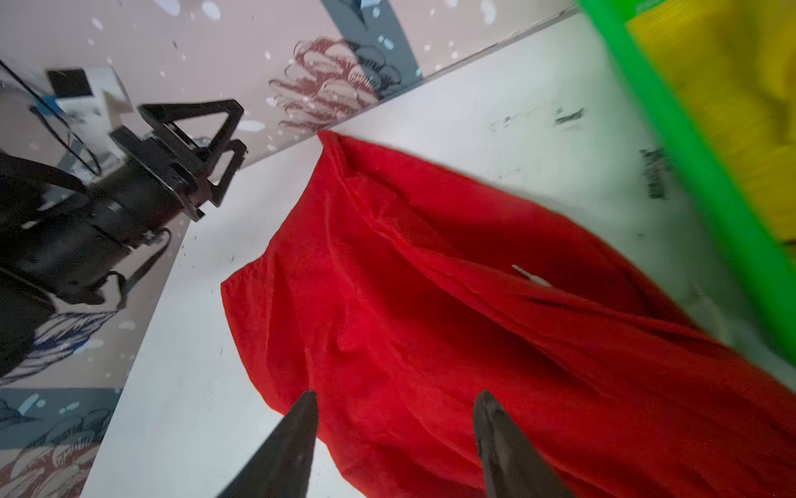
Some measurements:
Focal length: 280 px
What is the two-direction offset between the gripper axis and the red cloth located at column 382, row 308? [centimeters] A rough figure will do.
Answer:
1 left, 8 down
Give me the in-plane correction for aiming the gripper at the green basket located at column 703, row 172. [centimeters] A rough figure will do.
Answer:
15 right, 6 up
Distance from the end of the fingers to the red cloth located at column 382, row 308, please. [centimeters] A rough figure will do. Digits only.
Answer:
16
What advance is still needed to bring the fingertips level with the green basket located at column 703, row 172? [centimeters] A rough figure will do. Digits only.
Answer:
7
